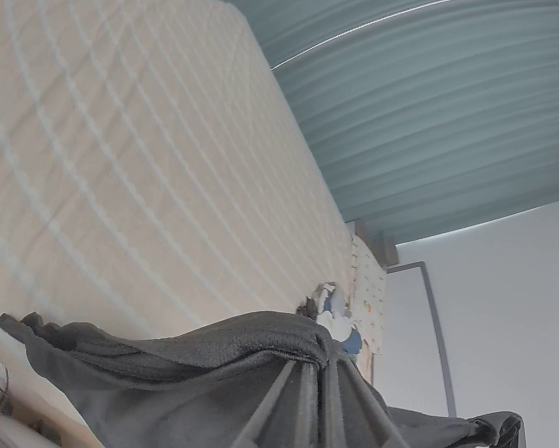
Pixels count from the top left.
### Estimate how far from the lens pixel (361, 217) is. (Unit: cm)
193.6 cm.

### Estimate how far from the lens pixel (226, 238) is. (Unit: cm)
58.8 cm.

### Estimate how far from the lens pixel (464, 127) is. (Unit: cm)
127.5 cm.

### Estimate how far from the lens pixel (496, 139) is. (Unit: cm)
122.5 cm.

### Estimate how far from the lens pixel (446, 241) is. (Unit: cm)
166.7 cm.

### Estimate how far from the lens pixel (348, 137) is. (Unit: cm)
159.1 cm.

